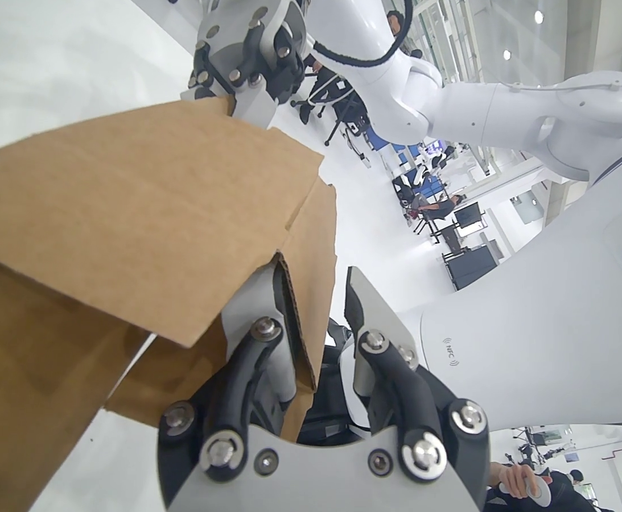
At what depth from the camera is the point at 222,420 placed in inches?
2.49

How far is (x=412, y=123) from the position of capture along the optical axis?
0.38 m

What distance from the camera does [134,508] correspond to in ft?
0.57

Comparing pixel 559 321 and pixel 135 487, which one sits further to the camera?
pixel 559 321

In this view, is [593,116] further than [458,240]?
No

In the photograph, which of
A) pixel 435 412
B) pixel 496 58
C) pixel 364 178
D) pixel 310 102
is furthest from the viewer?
pixel 496 58

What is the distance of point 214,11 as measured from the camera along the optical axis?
0.652ft

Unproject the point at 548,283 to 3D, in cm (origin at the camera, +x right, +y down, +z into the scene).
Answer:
(26.5, 3.0, 28.0)

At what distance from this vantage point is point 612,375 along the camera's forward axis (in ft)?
0.71

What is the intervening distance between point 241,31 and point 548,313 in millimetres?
381

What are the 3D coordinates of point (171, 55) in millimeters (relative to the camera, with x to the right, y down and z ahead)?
(-219, -314, 433)

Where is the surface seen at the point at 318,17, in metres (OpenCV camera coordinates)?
(0.006, -0.238, 0.272)

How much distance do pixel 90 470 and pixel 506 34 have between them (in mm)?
7164

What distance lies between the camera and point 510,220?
555.4 centimetres

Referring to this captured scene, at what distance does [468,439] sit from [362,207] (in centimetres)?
345.2

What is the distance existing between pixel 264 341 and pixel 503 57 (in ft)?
23.49

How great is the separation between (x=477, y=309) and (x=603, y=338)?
0.14 metres

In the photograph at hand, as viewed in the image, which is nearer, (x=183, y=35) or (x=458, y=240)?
(x=183, y=35)

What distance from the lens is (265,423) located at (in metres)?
0.08

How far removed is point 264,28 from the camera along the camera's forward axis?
0.550 ft

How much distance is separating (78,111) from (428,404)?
380 millimetres

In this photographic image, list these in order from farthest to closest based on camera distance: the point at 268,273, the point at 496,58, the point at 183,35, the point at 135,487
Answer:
the point at 496,58 → the point at 183,35 → the point at 135,487 → the point at 268,273

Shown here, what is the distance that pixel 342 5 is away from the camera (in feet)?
0.85
